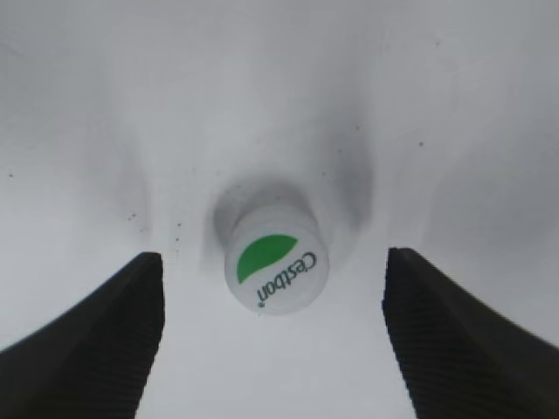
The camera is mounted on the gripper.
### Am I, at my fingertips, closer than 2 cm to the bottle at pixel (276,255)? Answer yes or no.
yes

